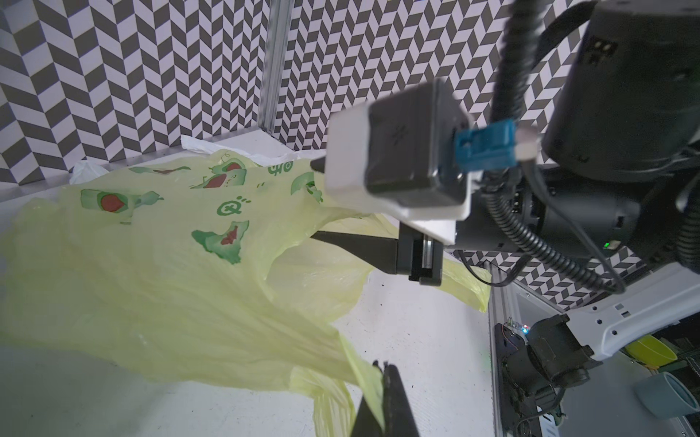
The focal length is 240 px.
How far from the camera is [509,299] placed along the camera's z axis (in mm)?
601

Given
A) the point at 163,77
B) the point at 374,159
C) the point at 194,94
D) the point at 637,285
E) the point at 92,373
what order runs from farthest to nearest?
the point at 194,94 > the point at 163,77 > the point at 637,285 > the point at 92,373 > the point at 374,159

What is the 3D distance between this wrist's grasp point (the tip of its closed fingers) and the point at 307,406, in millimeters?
246

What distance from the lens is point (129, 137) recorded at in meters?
0.400

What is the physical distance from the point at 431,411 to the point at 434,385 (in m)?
0.035

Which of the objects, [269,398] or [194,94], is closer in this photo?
[269,398]

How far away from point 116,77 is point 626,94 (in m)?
0.548

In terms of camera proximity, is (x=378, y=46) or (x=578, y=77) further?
(x=378, y=46)

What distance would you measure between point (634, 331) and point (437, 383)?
25.8 centimetres

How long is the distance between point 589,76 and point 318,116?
59.9 cm

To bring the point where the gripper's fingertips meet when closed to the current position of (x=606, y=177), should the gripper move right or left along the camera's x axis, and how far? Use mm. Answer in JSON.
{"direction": "right", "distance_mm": 118}

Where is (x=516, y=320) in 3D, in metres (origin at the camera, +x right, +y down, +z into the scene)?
(0.334, 0.187, 0.551)

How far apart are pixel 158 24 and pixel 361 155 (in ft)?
1.624

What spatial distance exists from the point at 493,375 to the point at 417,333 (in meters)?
0.153

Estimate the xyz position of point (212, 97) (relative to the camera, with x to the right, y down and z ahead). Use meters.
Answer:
(-0.317, -0.257, 0.497)

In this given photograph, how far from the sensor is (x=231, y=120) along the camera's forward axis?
22.60 inches

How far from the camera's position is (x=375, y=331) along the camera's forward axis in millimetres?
393

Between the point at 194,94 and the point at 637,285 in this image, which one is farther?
the point at 194,94

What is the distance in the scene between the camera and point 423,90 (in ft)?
0.227

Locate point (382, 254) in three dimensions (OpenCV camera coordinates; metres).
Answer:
(0.010, 0.014, 0.158)

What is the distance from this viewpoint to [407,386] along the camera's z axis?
1.173ft

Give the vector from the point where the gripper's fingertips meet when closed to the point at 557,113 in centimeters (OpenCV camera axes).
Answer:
(9.7, -10.8, 3.1)

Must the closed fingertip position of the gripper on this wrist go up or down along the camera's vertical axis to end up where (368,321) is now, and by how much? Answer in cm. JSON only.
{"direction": "down", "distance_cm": 8.7}

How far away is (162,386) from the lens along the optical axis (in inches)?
9.62

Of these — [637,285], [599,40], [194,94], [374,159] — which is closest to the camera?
[374,159]

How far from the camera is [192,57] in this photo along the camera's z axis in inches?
16.68

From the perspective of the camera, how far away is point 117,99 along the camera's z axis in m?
0.362
